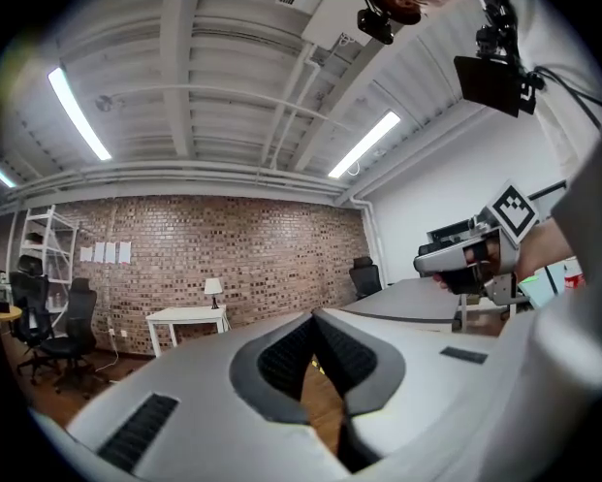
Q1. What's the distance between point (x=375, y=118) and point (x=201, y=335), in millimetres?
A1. Approximately 3646 millimetres.

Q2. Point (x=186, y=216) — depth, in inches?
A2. Roughly 69.4 inches.

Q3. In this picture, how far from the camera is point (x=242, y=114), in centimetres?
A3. Depth: 133.7 centimetres.

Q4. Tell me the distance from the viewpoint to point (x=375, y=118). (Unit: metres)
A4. Roughly 1.477 metres.

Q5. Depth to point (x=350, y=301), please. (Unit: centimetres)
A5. Estimated at 258.7 centimetres.

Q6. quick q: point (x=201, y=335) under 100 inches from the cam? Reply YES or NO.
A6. YES

